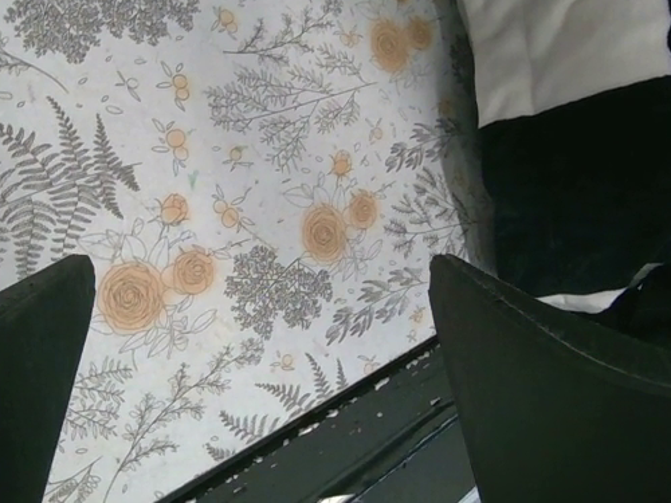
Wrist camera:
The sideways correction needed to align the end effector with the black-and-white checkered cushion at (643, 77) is 27.3 cm right.
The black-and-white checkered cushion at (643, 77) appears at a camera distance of 41.7 cm.
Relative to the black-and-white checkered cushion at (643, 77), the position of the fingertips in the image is lower.
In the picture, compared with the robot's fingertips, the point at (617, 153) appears higher.
